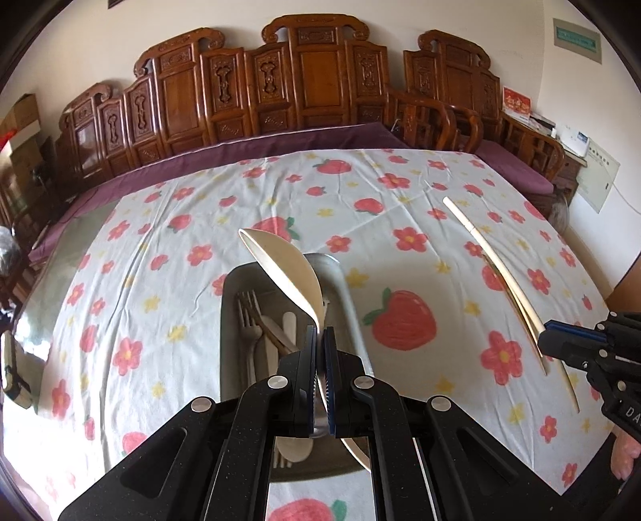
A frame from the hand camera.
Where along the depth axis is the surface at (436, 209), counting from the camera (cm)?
about 40.2 cm

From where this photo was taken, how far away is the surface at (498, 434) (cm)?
about 16.3 cm

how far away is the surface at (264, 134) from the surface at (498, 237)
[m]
about 1.097 m

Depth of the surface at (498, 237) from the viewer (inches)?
about 13.9 in

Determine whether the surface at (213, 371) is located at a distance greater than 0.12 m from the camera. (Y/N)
Y

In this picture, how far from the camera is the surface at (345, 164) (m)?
about 0.519 m

